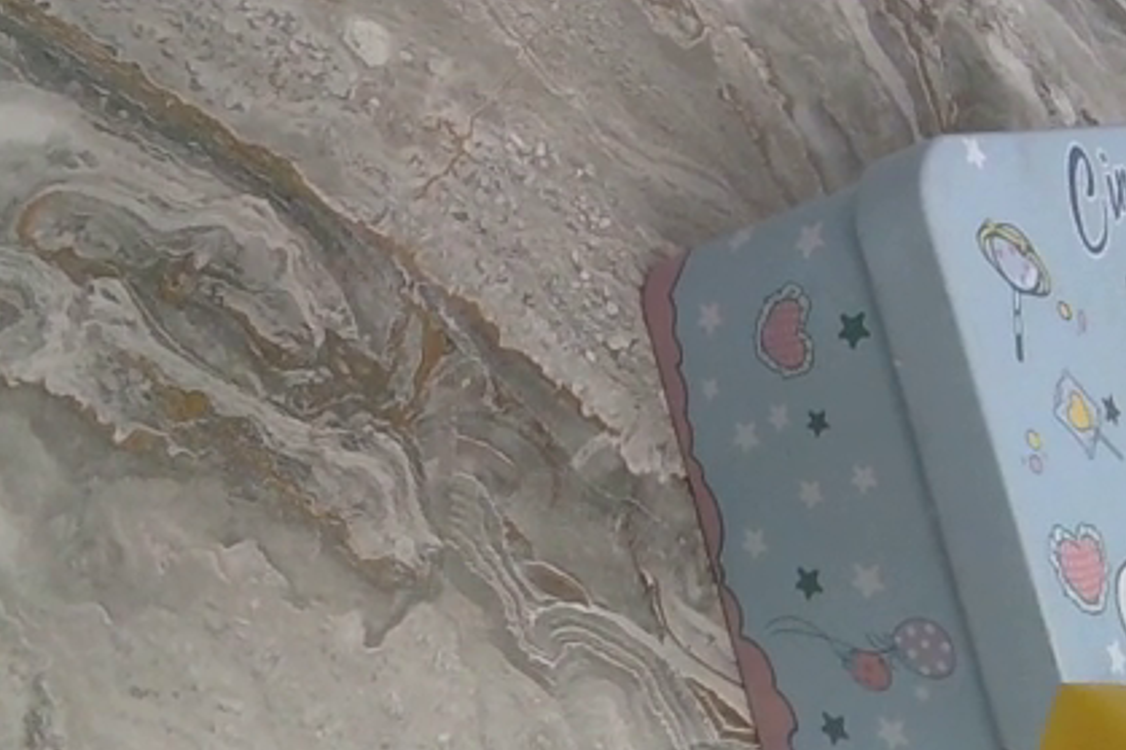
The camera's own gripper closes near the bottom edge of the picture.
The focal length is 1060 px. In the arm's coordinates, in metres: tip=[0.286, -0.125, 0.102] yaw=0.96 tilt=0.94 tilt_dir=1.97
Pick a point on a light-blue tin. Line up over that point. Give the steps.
Light-blue tin: pixel (966, 482)
Going straight down, the gripper lands at: (169, 719)
Gap right in the picture ≈ 0.111 m
Gap up in the picture ≈ 0.037 m
Picture right, in the arm's axes = (cos(yaw), sin(yaw)) = (cos(0.96), sin(0.96)) = (0.574, 0.819)
Picture up, in the arm's axes = (-sin(yaw), cos(yaw)) = (-0.819, 0.574)
Move = gap right × picture right + gap up × picture up = 0.111 × (0.574, 0.819) + 0.037 × (-0.819, 0.574) = (0.033, 0.112) m
New position = tip + move = (0.286, -0.125) + (0.033, 0.112) = (0.319, -0.013) m
Length of the move = √(0.033² + 0.112²) = 0.117 m
Lined up already (within 0.02 m)? 0.117 ≥ 0.02, so no
